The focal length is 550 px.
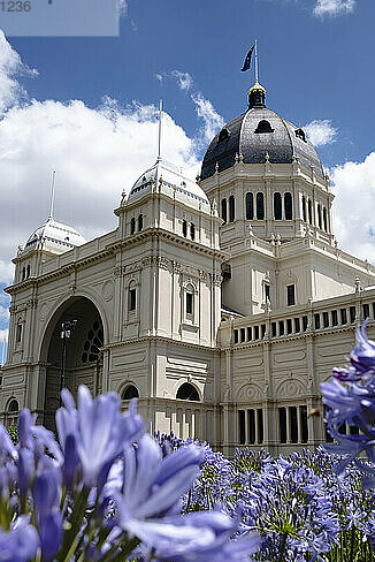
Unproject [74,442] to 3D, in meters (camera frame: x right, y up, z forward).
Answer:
(-0.28, -0.40, 1.36)

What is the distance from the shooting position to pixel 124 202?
3734 cm

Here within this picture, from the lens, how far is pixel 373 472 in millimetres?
2509

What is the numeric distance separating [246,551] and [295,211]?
47.3 metres

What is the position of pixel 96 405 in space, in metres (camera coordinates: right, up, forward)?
(-0.23, -0.31, 1.37)

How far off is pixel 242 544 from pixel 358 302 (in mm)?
29815

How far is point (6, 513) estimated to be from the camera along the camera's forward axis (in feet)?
4.46

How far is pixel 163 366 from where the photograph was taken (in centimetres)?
3222

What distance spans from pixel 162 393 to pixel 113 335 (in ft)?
19.1

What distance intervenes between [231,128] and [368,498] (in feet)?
164

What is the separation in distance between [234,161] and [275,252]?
10.7m

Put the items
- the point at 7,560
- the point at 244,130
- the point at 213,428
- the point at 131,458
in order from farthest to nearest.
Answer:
the point at 244,130, the point at 213,428, the point at 131,458, the point at 7,560

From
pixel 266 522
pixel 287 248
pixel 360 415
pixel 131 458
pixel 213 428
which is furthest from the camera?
pixel 287 248

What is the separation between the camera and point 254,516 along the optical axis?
403 centimetres

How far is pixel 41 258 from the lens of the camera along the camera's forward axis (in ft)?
149

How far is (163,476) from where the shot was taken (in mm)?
1413

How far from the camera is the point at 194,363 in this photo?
34287 mm

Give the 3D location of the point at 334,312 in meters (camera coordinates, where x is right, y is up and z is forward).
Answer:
(8.23, -1.78, 30.92)

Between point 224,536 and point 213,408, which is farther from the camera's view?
point 213,408

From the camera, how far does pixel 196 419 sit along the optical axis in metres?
33.3

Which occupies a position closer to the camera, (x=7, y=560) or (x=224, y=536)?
(x=7, y=560)

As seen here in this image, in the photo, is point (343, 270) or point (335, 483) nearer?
point (335, 483)

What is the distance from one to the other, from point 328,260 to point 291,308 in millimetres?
10821
